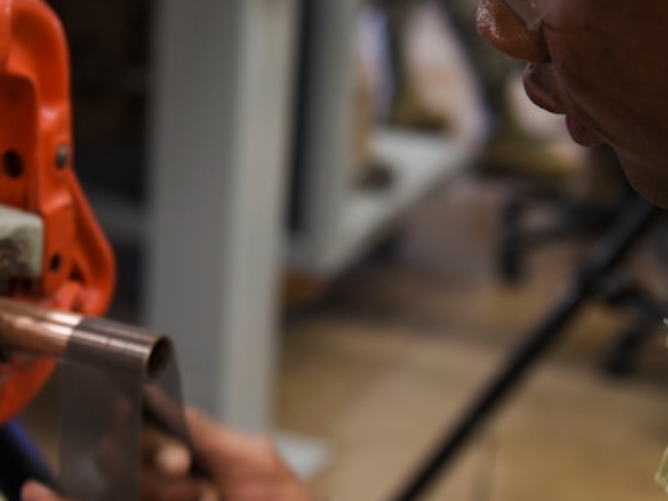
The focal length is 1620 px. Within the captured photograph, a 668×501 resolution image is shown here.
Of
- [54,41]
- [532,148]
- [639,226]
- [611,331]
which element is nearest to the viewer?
[54,41]

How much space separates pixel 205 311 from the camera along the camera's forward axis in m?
2.24

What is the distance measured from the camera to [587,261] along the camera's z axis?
208 centimetres

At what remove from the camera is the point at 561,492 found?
99.0 inches

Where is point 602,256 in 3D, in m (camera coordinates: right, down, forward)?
(0.33, 0.01, 2.04)

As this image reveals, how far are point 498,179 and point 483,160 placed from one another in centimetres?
15

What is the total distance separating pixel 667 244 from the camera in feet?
10.7

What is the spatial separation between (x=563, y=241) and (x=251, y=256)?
1.68 m

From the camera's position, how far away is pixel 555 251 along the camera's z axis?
375 cm

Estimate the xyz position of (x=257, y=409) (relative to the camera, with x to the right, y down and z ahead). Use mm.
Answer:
(-111, 230, 2359)

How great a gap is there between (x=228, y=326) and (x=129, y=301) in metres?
0.80

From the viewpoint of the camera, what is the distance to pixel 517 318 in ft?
10.9

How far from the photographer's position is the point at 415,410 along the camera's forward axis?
2.79 m

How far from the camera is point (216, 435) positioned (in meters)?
0.94

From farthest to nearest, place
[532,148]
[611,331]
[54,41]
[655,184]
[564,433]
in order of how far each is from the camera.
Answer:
[532,148] → [611,331] → [564,433] → [54,41] → [655,184]

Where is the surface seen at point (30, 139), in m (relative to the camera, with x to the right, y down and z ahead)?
(-0.16, -0.06, 0.85)

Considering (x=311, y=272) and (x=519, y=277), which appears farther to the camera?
(x=519, y=277)

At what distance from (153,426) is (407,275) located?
2.63 metres

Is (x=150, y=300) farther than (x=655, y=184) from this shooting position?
Yes

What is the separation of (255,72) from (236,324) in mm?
353

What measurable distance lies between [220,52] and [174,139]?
14 centimetres

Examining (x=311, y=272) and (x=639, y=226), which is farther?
(x=311, y=272)

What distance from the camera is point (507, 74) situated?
13.0 feet
